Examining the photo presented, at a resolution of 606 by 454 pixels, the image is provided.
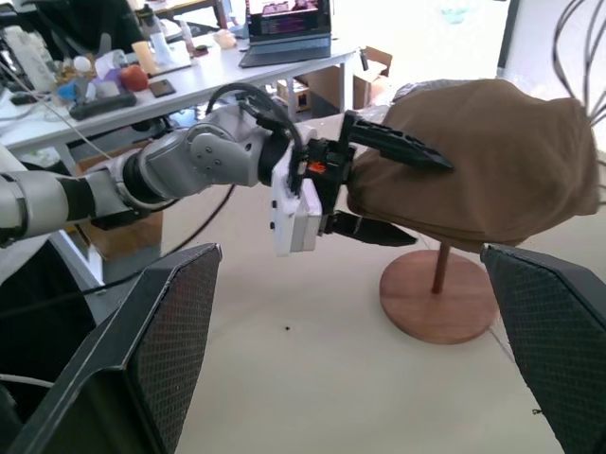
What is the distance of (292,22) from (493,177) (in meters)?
1.250

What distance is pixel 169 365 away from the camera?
6.9cm

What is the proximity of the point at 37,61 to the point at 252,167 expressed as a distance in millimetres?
1340

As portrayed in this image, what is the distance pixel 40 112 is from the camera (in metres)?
1.233

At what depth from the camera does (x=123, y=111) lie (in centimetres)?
114.3

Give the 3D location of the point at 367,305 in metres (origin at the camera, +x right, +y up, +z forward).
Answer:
(0.089, -0.100, 0.479)

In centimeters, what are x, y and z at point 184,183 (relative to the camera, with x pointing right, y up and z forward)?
(-11.4, 4.5, 37.5)

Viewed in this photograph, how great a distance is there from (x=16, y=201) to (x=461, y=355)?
476 mm

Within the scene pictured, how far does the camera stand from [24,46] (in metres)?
1.215

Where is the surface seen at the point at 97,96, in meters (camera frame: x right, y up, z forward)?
(-0.655, 0.429, 1.207)

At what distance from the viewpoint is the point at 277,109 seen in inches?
12.98

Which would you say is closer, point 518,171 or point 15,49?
point 518,171

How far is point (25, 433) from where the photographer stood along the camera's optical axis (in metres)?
0.049

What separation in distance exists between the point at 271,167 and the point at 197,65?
1248 millimetres

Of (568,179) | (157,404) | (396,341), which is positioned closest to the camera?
(157,404)

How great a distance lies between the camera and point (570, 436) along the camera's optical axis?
0.234ft

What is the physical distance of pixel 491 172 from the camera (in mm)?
294

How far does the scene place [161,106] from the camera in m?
1.168

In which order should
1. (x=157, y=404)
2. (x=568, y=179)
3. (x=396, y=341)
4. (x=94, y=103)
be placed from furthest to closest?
(x=94, y=103) > (x=396, y=341) > (x=568, y=179) > (x=157, y=404)

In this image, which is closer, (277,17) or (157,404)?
(157,404)

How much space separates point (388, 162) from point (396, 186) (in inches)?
0.91

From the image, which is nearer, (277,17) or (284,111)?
(284,111)
